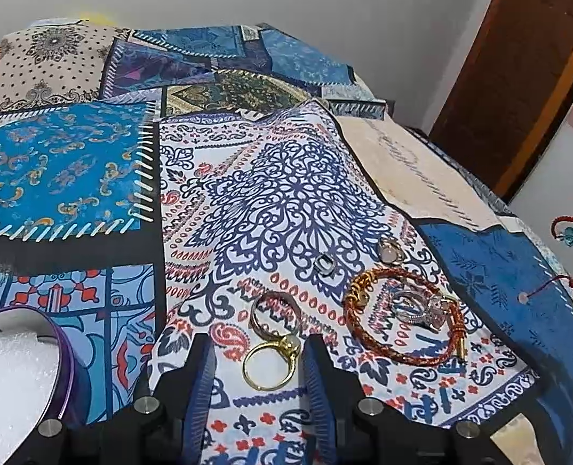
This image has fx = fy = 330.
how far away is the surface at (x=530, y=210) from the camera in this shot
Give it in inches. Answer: 39.3
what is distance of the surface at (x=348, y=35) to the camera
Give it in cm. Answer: 146.7
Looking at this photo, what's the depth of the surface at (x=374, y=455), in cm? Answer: 6.0
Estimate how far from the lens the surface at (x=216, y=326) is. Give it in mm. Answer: 122
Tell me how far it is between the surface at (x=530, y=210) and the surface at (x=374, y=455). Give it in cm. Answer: 132.0
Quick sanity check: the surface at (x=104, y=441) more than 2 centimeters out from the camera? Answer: Yes.
